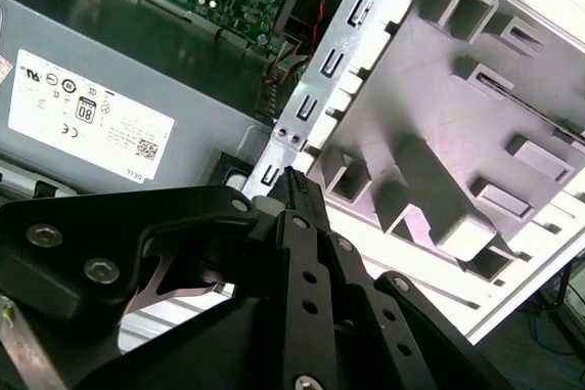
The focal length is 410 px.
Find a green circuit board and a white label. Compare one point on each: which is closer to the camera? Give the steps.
Green circuit board: at (243, 5), depth: about 29.8 cm
White label: at (61, 110), depth: about 20.1 cm
Comparison: 20.1 < 29.8
Closer to the camera: white label
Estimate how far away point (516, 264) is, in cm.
43.4
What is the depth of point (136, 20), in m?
0.243
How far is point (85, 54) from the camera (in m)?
0.187
